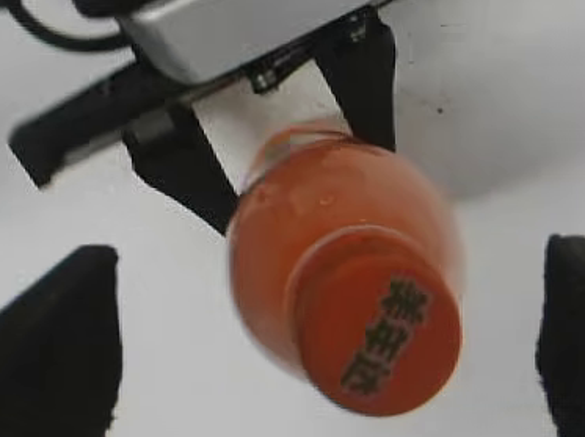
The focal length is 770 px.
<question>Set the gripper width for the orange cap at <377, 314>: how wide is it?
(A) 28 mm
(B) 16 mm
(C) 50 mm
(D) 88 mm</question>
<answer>A</answer>
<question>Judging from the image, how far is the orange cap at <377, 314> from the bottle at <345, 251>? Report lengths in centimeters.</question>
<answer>1.3 cm.</answer>
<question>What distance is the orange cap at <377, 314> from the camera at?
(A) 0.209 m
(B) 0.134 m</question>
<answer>B</answer>
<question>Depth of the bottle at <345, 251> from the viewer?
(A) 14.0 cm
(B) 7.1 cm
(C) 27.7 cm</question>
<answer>A</answer>
